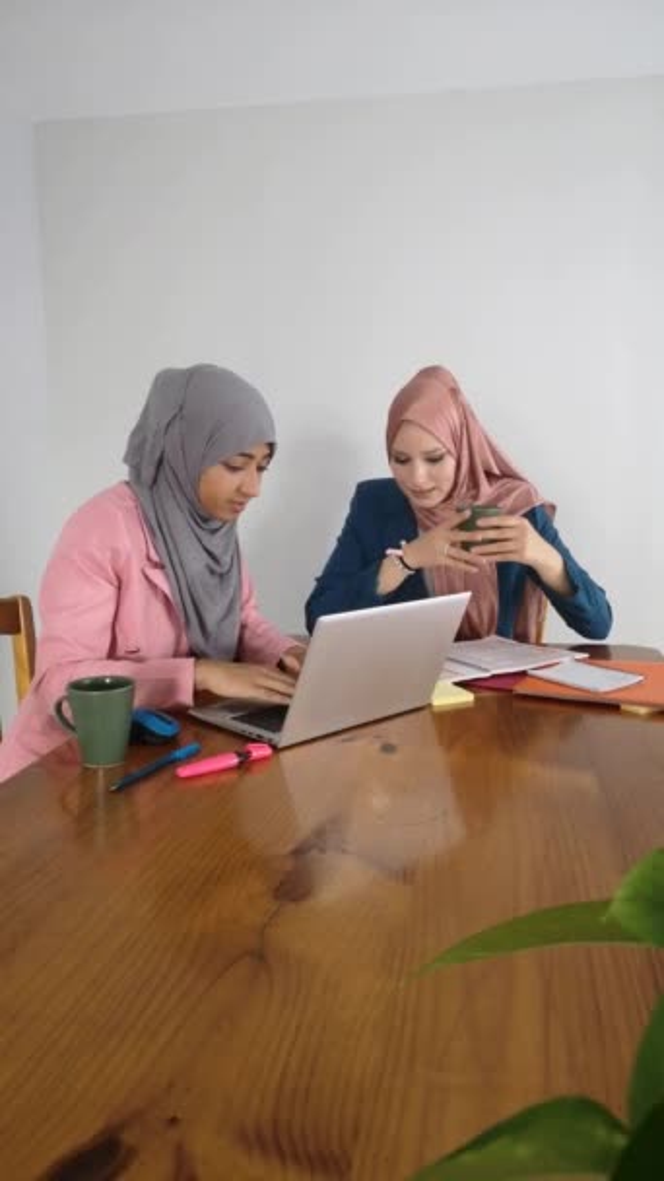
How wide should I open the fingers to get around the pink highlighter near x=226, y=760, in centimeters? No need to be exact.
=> Approximately 2 centimeters.
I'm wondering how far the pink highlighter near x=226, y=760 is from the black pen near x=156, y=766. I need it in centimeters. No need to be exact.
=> About 8 centimeters.
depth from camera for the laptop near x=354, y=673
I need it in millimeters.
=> 1483 millimeters or so.
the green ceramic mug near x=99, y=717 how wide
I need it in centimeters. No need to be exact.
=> 9 centimeters
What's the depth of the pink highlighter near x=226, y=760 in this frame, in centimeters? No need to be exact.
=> 138 centimeters or so.
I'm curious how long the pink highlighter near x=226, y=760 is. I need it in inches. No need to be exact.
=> Probably 5 inches.
